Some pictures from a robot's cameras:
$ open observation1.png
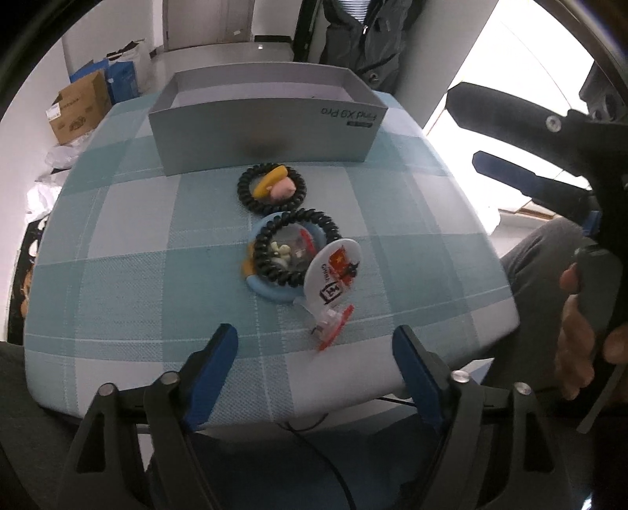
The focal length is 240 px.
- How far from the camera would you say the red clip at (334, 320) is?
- 12.4 cm
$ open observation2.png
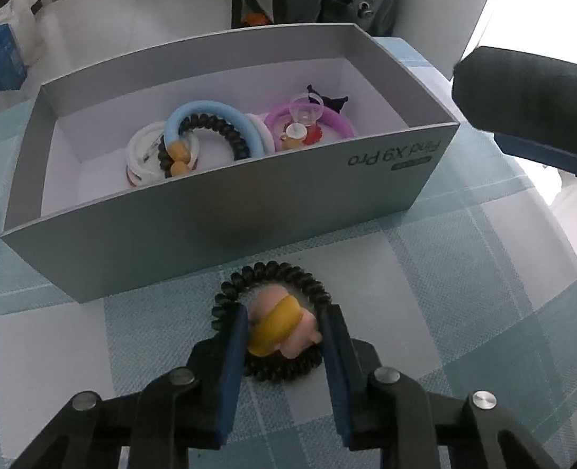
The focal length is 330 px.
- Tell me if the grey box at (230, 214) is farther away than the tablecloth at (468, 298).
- No
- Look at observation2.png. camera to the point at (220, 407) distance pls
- 6.8 cm
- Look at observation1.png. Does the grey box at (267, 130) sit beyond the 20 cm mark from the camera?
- No
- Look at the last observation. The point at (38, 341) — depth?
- 11.5 cm
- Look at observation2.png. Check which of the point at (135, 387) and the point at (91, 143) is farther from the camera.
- The point at (91, 143)
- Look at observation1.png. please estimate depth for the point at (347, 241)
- 12.5 cm
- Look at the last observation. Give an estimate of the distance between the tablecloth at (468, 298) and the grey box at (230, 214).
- 12.3 cm
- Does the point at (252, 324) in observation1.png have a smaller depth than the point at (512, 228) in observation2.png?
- Yes
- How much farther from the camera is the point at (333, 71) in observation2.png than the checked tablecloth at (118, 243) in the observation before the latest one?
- 5.3 cm
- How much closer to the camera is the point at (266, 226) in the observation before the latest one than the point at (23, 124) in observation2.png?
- 4.3 cm
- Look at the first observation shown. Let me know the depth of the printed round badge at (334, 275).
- 12.7 cm
